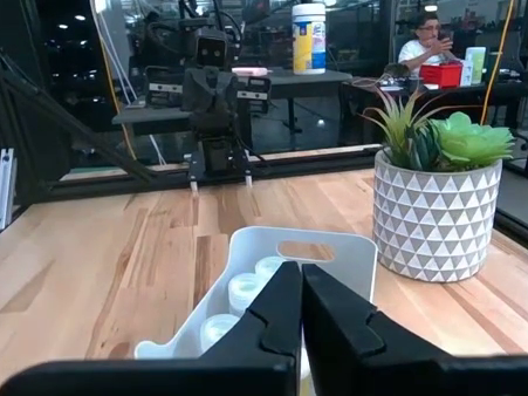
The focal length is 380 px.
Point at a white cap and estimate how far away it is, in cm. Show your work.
Pixel: (247, 282)
Edges: (229, 307), (254, 274)
Size in the image = √((254 − 229)² + (307 − 274)²) = 41 px
Actual size ≈ 3.7 cm
Depth = focal length × actual size / size in the image = 380 × 3.7 / 41 = 34.3 cm
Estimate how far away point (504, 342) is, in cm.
33.3
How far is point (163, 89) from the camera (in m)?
0.549
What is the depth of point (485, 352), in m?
0.325
